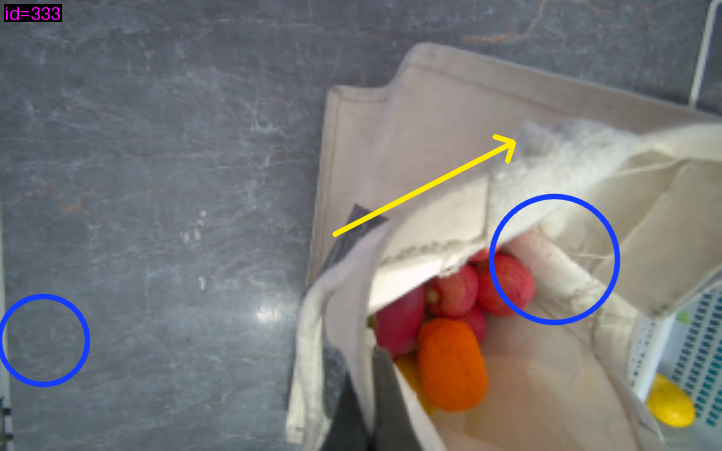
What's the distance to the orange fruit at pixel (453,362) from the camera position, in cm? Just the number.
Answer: 21.3
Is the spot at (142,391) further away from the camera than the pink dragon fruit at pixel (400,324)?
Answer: Yes.
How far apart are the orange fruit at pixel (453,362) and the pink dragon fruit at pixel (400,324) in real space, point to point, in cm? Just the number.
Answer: 5.2
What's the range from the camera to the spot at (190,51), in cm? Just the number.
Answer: 23.2
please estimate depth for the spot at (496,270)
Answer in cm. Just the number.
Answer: 26.2
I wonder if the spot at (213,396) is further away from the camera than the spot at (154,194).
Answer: Yes.
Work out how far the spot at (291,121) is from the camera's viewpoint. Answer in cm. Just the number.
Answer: 25.6
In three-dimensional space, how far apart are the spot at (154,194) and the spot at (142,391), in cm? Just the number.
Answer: 20.1
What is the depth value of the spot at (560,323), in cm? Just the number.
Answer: 25.4
